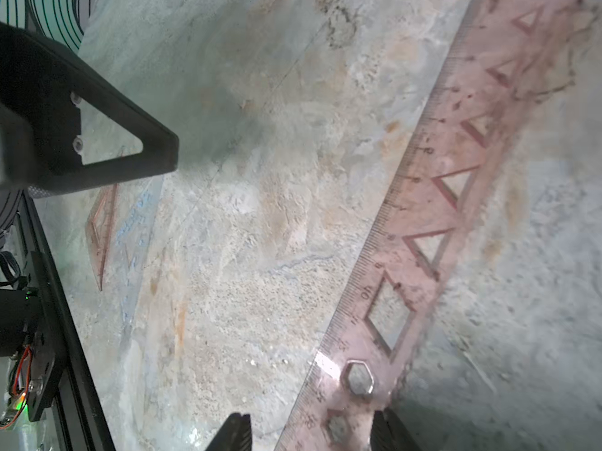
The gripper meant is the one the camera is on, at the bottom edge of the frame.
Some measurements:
From the fingertips, how far forward (along the gripper axis) is the ruler @ (516, 27), in inches? Digits only. 1.9
Which direction and how far sideways to align the fingertips with the ruler @ (516, 27), in inches? Digits only. Count right as positive. 2.4
